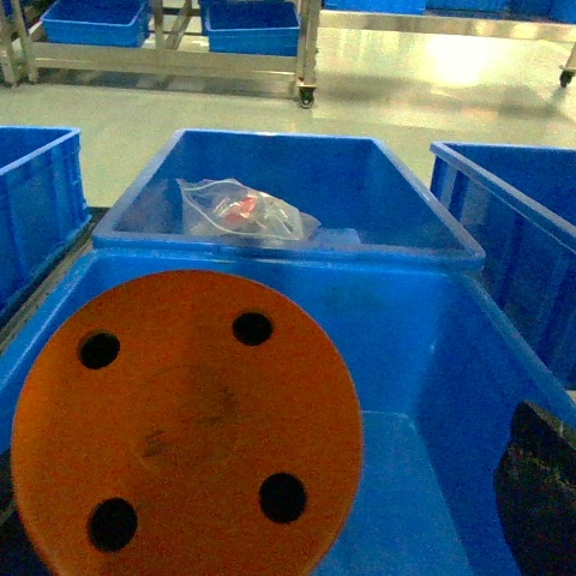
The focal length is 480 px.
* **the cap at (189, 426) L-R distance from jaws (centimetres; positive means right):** -1.6
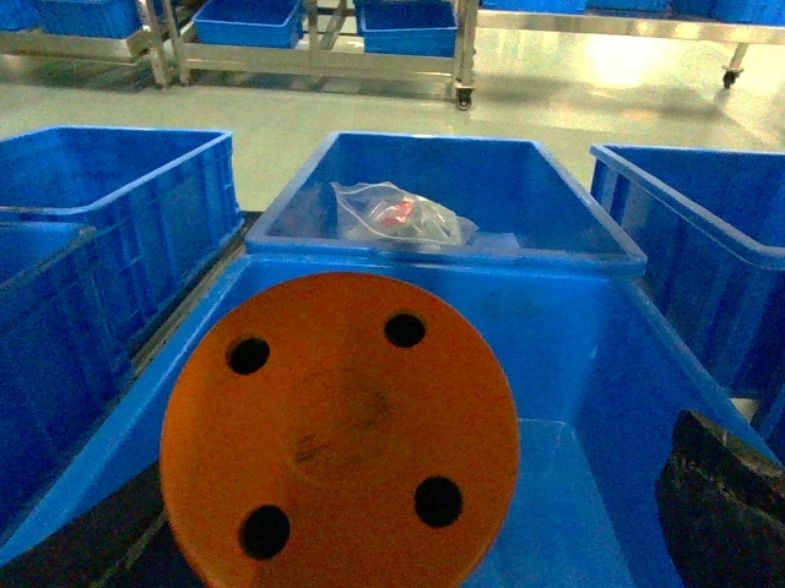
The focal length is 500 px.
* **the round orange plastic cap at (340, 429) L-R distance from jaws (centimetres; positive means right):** -1.7
